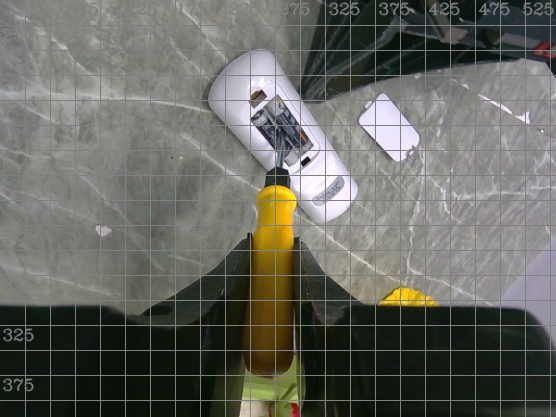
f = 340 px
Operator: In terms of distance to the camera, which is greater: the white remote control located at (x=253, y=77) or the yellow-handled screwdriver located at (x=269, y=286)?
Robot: The white remote control
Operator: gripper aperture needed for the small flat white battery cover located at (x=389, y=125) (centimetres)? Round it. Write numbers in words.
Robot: Three centimetres
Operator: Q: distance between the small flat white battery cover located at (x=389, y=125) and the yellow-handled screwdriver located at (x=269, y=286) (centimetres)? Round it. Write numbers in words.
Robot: Nineteen centimetres
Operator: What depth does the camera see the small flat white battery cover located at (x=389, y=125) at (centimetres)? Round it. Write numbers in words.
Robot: Twenty-six centimetres
